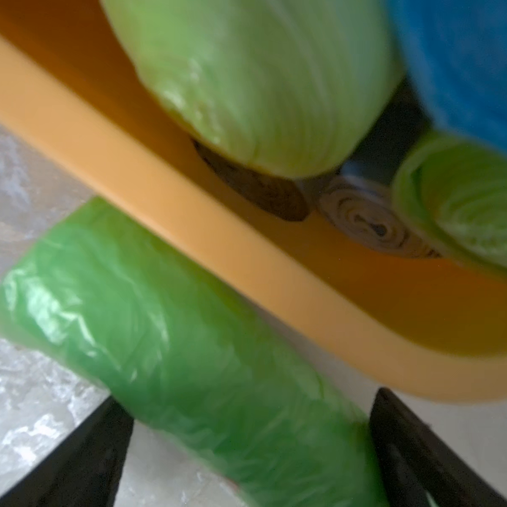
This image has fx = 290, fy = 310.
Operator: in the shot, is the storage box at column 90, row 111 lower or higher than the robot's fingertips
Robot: Higher.
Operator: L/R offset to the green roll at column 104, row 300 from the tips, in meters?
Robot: Left 0.033 meters.
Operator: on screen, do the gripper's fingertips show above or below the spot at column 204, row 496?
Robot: Above.
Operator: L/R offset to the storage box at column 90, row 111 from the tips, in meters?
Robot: Left 0.020 meters.
